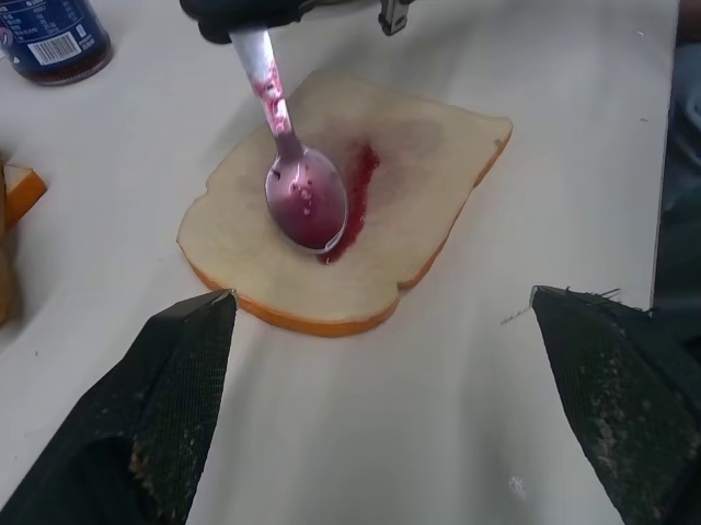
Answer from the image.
i need the depth for the spot at pixel (618,131)
Give it in inches.
=> Roughly 8.0 inches.
i need the depth for the spot at pixel (299,421)
Give it in inches.
=> Roughly 5.5 inches.
i need the depth for the spot at pixel (243,113)
Give it in inches.
=> Roughly 9.2 inches.
i need the depth for the spot at pixel (203,174)
Give it in inches.
=> Roughly 8.2 inches.
i need the depth for the spot at pixel (341,491)
Give it in inches.
=> Roughly 5.1 inches.
